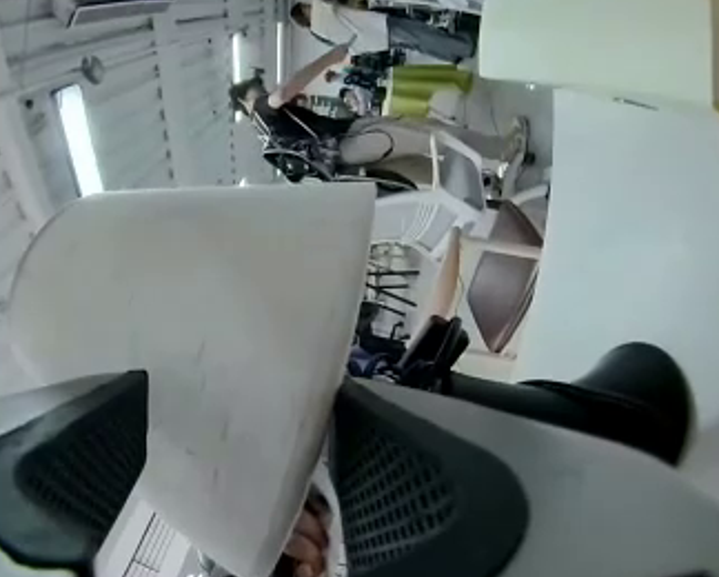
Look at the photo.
How far from the camera would you say pixel [196, 174] is in feet? 13ft
What's the as-the-crow-flies distance from pixel [61, 69] to pixel [196, 174] in feet? 9ft
pixel [518, 340] or pixel [67, 63] nearer to camera pixel [518, 340]
Could you check which is nearer to the camera, pixel [76, 52] or pixel [134, 180]? pixel [76, 52]
